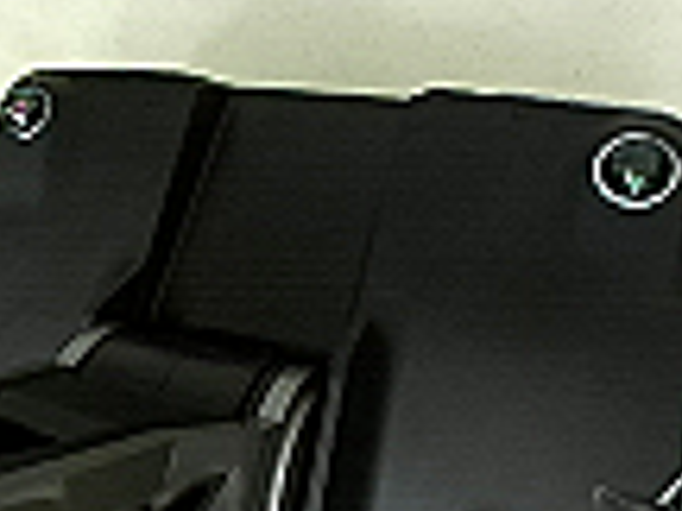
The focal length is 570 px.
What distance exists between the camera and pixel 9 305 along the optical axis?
508mm

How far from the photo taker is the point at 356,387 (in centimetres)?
40.5

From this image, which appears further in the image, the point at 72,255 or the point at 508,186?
the point at 72,255

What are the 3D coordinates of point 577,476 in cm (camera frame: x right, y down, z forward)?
(15.4, 14.5, 37.6)

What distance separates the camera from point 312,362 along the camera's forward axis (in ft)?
1.460

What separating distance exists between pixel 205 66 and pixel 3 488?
754mm

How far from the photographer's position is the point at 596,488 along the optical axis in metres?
0.372

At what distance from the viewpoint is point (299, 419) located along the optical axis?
34.4cm

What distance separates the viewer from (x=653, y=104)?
68.4cm

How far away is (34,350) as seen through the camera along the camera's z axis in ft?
1.589

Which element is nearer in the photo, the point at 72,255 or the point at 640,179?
the point at 640,179

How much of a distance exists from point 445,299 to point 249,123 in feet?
0.870

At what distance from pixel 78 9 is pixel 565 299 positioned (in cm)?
89.5

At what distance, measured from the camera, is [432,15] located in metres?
0.768

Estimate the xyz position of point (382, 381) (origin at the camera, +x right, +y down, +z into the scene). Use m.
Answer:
(0.029, 0.090, 0.405)

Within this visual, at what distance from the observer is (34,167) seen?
540 mm

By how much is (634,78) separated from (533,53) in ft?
0.402

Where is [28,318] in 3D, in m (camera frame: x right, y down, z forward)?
(-0.275, 0.056, 0.495)

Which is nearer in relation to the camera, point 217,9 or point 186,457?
point 186,457

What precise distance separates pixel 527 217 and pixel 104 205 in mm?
361

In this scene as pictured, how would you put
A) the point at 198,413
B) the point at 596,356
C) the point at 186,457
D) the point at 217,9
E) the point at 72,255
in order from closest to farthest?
1. the point at 186,457
2. the point at 198,413
3. the point at 596,356
4. the point at 72,255
5. the point at 217,9

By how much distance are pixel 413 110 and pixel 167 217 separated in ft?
0.757

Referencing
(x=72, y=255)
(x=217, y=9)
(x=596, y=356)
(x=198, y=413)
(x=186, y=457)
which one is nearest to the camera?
(x=186, y=457)
